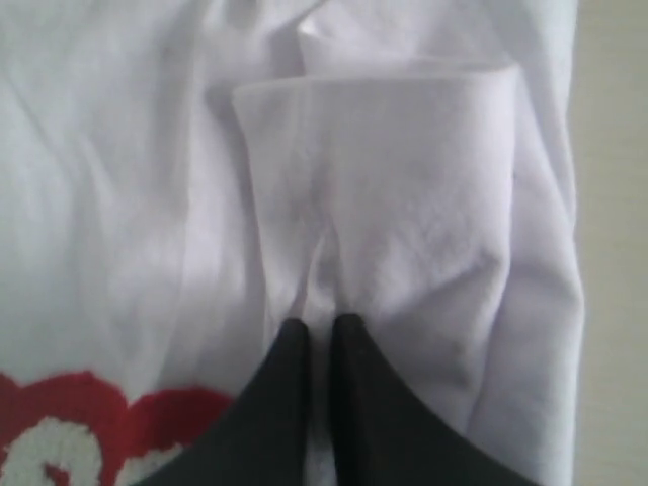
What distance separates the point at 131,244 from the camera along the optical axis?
0.127m

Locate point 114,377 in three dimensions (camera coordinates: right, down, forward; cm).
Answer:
(-5.2, 3.8, 12.5)

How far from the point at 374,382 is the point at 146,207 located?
0.076 meters

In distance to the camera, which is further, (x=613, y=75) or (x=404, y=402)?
(x=613, y=75)

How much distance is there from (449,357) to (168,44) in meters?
0.108

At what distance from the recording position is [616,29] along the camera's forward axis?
13.1 cm

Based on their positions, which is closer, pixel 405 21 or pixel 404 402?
pixel 404 402

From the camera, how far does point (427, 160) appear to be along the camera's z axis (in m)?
0.123

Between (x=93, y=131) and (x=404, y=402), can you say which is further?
(x=93, y=131)

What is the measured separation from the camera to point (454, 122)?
12.2cm

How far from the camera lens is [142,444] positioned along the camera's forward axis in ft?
0.394

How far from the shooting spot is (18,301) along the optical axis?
0.423 ft

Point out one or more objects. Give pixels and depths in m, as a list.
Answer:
- turned-in sleeve (405, 203): 0.123 m

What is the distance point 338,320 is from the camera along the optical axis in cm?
11.4

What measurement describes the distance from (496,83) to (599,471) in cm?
9.5

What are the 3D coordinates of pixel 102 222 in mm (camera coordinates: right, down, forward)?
(-57, 0, 130)

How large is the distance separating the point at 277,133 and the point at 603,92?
8.4 centimetres

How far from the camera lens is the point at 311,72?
12.9cm
